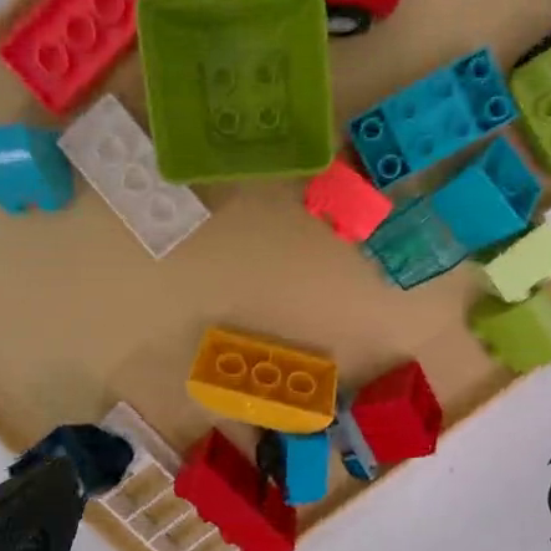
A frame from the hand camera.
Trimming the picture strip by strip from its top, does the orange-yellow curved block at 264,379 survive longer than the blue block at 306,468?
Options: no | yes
no
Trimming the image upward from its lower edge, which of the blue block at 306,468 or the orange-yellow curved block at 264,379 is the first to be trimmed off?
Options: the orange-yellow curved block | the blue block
the blue block
